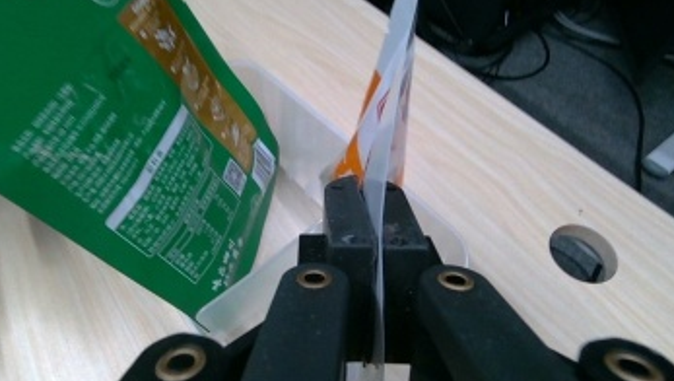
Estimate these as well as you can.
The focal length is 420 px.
Distance between the point at (12, 179) and the point at (504, 277) please
[cm] Tell me briefly.

~30.9 cm

Check whether the point at (504, 277) lies at a greater depth than the point at (72, 45).

Yes.

What is the depth value of the point at (484, 14) (cm)? Tell me briefly.

130.6 cm.

What's the camera's distance to the point at (298, 160) (cm)? Tell me briefly.

Roughly 34.7 cm from the viewpoint.

The point at (12, 179) — depth (cm)? Tell me briefly.

Maybe 16.4 cm.

